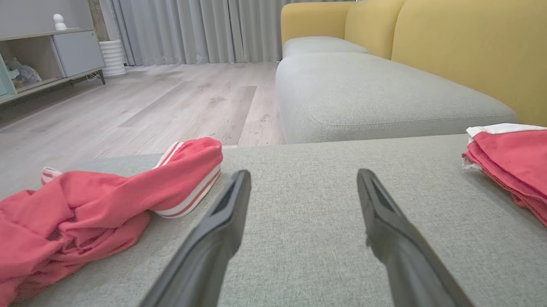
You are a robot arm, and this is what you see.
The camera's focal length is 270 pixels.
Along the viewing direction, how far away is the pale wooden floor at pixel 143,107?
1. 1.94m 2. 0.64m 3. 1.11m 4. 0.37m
1
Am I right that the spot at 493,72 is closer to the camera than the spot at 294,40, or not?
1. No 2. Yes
2
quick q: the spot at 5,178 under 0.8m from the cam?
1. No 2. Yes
1
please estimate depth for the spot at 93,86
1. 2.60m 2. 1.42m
1
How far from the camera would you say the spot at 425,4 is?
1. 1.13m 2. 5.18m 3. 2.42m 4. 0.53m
1
